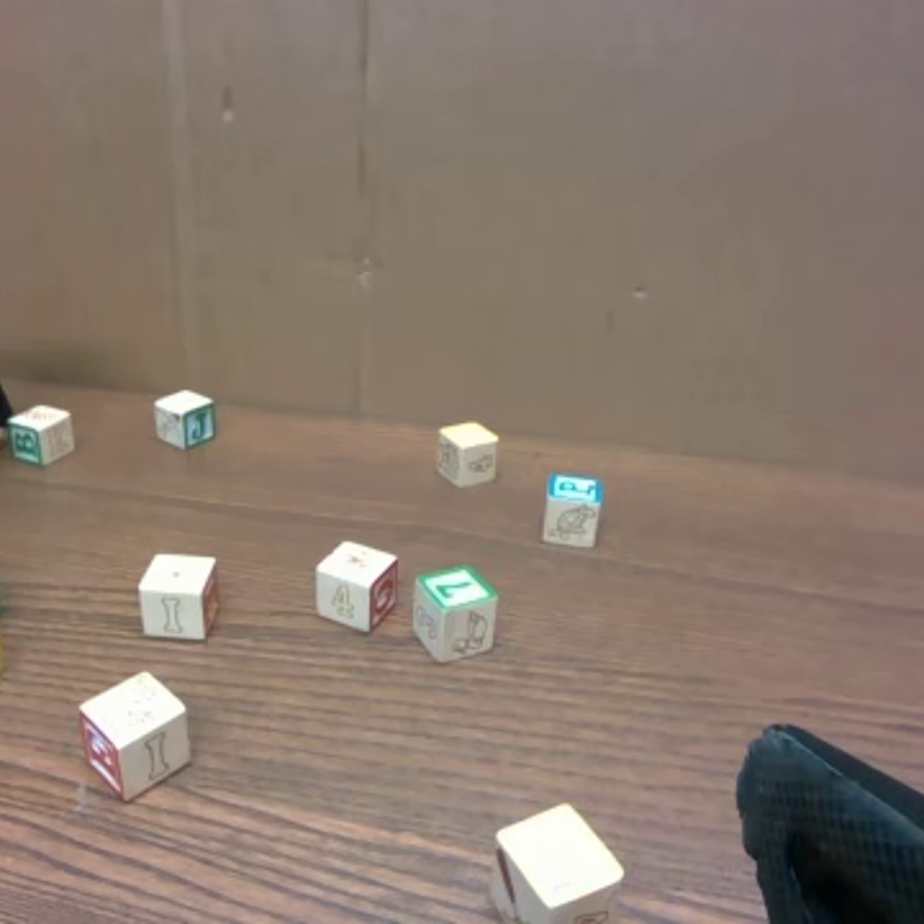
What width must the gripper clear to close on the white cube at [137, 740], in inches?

1.6 inches

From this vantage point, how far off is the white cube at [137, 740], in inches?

12.1 inches

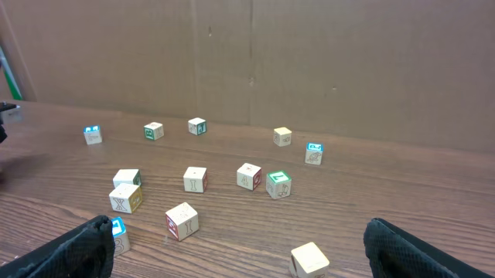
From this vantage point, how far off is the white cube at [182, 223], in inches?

12.1 inches

